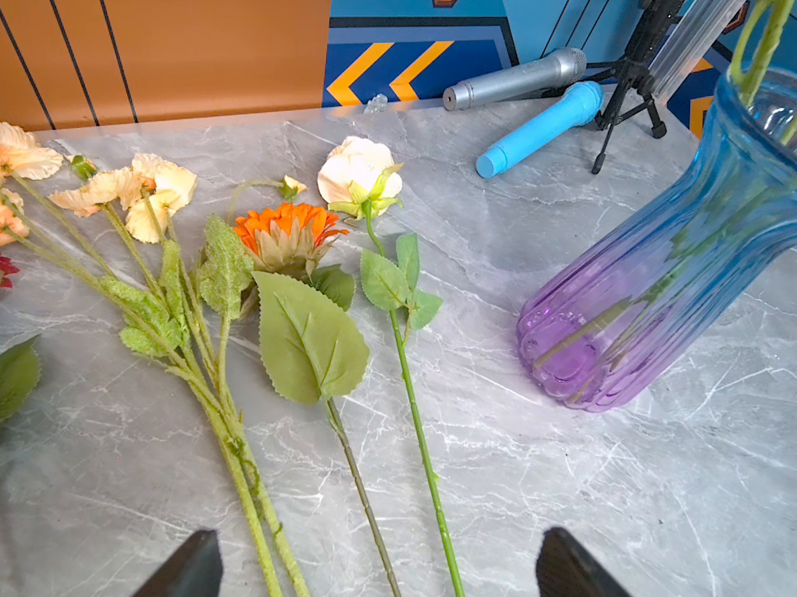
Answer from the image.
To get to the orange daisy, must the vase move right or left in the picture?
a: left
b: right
a
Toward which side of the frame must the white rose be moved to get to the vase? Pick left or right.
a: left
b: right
b
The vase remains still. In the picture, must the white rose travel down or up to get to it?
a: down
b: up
a
